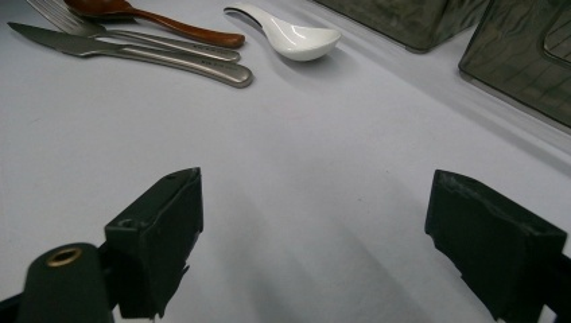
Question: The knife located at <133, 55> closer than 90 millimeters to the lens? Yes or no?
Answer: no

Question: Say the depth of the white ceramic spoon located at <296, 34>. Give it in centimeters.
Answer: 21.2 centimeters from the camera.

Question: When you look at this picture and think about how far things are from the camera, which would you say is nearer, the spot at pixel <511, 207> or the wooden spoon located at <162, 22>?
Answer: Going with the spot at pixel <511, 207>.

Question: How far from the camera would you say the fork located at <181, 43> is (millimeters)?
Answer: Close to 226 millimeters.

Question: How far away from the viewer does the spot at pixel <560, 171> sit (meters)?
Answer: I'd say 0.144 meters.

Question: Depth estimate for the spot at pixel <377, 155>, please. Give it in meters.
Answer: Somewhere near 0.154 meters.

